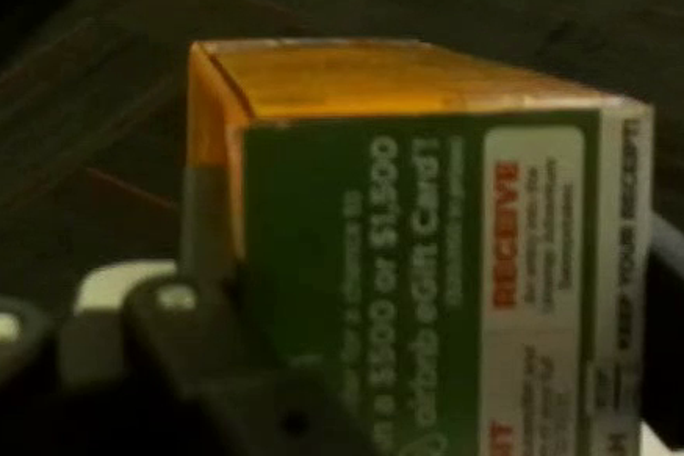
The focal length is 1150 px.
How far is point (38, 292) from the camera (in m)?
1.830
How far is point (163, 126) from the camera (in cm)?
217.6
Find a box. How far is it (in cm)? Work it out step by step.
Position in the image: (360, 248)
Edges: (182, 253), (645, 274)
Size in pixels = sqrt((645 - 182)^2 + (274 - 253)^2) = 463 px
True size: about 5.5 cm
Distance = focal length * true size / size in pixels = 1150 * 5.5 / 463 = 13.7 cm
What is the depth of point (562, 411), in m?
0.139
